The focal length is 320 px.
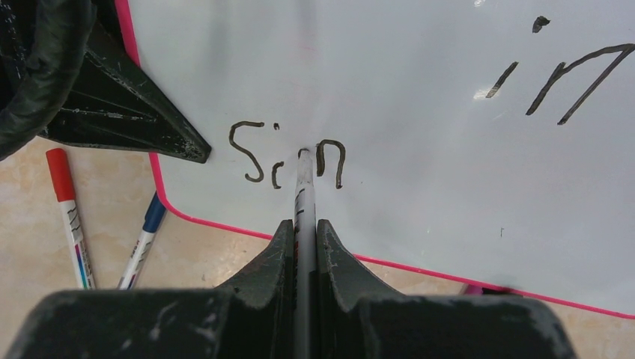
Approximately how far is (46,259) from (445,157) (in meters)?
0.31

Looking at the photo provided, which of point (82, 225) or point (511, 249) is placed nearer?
point (511, 249)

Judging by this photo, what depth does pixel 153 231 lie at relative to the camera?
257 mm

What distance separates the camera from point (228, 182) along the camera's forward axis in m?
0.21

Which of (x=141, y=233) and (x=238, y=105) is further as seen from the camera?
(x=141, y=233)

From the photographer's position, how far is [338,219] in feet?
0.73

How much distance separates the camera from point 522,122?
153 millimetres

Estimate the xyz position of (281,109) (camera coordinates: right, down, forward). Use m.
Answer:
(-0.019, -0.037, 0.165)

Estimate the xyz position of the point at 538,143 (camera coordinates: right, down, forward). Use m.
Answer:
(0.111, -0.019, 0.160)

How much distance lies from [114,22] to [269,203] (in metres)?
0.13

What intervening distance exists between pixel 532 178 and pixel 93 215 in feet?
1.02

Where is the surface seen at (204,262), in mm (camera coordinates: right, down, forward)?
(-94, 68, 269)

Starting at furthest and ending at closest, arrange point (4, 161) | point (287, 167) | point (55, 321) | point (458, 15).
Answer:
1. point (4, 161)
2. point (287, 167)
3. point (458, 15)
4. point (55, 321)

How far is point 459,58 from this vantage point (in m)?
0.14

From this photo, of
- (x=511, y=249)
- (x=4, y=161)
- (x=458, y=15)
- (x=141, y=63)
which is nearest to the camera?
(x=458, y=15)

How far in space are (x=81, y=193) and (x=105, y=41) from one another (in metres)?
0.17

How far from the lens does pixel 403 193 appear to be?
19.8 cm

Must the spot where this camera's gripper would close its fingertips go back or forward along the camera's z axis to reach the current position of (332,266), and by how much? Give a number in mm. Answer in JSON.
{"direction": "back", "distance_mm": 62}

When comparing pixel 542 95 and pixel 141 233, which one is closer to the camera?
pixel 542 95

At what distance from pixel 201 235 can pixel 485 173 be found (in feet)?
0.70

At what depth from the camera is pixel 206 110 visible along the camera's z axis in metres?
0.17

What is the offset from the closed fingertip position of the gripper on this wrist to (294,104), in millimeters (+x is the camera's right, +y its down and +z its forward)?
(-8, -59, 13)

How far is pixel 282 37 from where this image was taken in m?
0.14

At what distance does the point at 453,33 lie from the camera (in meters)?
0.13

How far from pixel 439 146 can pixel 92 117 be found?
0.18 m

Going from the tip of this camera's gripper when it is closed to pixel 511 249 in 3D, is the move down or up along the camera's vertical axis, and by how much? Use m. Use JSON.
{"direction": "down", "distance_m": 0.027}

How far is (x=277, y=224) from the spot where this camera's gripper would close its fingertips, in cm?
9.3
